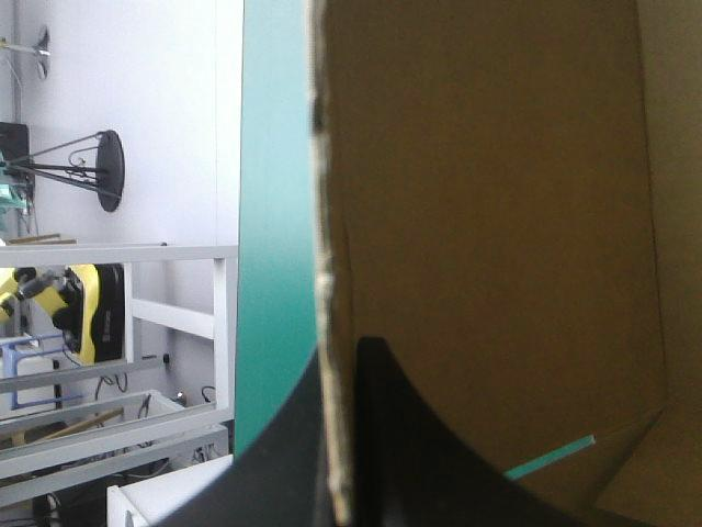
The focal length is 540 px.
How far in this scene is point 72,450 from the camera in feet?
4.633

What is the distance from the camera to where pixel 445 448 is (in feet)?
0.246

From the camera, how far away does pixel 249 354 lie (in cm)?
53.2

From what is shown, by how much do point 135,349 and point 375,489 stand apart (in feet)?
9.117

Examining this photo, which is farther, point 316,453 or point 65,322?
point 65,322

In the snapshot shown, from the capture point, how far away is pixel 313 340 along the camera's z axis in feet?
1.488

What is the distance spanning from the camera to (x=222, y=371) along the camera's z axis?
1.809 m

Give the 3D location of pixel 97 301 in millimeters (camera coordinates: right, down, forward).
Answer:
(-1236, 321, 2704)

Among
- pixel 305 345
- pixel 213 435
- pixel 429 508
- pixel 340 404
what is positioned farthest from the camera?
pixel 213 435

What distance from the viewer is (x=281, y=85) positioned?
49.0 cm

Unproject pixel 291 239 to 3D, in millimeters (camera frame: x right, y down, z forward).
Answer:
(-49, 3, 476)

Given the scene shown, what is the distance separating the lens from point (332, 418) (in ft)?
0.275

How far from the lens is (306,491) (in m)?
0.065

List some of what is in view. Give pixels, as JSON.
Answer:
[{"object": "cover", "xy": [548, 455]}]

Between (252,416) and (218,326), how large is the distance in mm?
1357

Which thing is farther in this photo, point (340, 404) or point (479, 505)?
point (340, 404)

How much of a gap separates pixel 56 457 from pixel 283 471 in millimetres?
1597

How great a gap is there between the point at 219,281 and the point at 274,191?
55.19 inches
